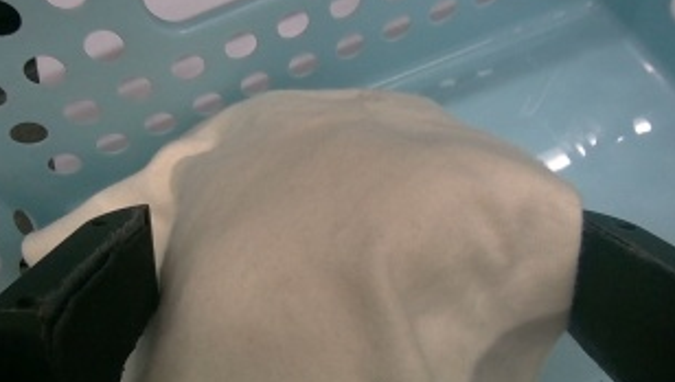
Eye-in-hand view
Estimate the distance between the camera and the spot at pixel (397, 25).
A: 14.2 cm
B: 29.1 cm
A

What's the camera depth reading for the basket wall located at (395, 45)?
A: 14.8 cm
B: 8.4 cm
A

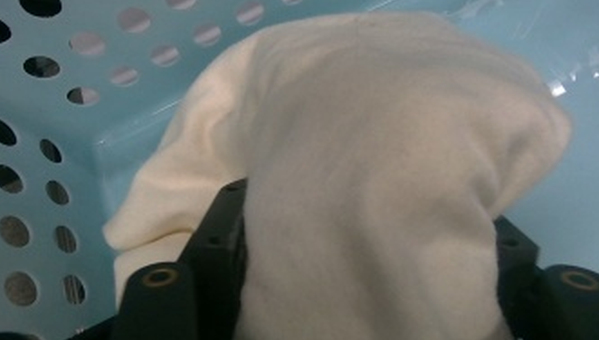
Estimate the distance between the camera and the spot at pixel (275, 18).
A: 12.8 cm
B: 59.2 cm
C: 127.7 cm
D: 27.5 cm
A

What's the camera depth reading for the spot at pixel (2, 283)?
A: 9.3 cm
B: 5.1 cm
A

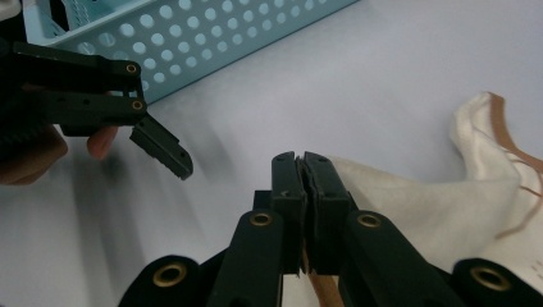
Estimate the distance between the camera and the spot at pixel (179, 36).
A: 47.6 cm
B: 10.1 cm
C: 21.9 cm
C

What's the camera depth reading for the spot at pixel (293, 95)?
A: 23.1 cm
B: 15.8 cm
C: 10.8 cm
A

